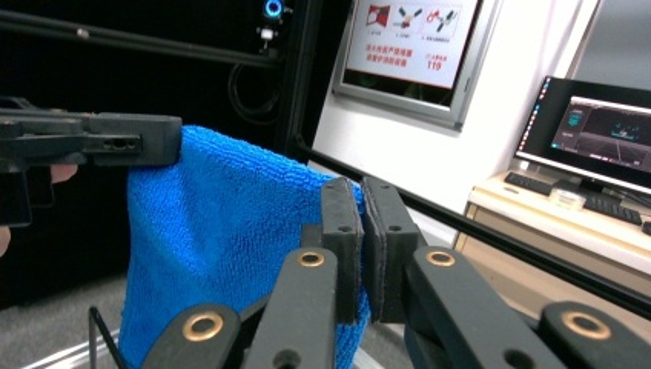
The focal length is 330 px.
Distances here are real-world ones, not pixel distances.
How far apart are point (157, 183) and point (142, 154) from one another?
0.74 inches

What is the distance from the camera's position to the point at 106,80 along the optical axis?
102.6 cm

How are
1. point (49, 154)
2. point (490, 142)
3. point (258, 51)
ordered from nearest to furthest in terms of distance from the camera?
point (49, 154) < point (490, 142) < point (258, 51)

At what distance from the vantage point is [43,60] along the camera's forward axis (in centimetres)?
90.8

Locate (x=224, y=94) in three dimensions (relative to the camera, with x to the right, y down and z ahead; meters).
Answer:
(-0.393, -0.353, 1.311)

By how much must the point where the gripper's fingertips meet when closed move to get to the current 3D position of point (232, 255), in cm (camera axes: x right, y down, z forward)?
(-5.4, 2.8, 5.1)

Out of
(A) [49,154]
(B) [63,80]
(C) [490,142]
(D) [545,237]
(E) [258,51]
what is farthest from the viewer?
(E) [258,51]

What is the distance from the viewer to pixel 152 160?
170 mm

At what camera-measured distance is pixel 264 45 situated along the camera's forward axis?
1283mm

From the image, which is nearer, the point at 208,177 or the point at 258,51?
the point at 208,177

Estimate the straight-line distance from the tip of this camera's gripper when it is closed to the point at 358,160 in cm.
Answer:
140.4

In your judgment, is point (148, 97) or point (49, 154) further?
point (148, 97)

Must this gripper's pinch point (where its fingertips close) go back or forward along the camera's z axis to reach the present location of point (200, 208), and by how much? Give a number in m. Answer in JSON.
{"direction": "forward", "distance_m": 0.060}

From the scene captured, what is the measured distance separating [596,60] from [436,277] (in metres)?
1.825

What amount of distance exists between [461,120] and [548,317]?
1228 millimetres

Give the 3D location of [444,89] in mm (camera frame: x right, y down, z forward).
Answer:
(432, -340, 1200)

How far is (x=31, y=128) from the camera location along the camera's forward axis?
0.470ft

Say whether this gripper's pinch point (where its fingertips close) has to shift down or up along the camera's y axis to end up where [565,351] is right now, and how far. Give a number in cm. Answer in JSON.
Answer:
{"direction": "down", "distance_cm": 1.8}

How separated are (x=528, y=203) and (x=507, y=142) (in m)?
0.334

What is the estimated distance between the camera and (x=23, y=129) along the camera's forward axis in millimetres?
142

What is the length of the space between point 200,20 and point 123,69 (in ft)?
0.980

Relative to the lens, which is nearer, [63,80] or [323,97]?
[63,80]

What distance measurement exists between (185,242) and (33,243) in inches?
50.62

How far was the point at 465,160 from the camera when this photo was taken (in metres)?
1.195

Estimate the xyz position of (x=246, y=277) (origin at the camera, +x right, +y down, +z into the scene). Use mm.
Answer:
(-38, 45, 161)

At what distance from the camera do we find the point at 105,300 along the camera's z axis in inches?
52.43

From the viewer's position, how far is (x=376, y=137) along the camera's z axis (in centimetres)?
142.5
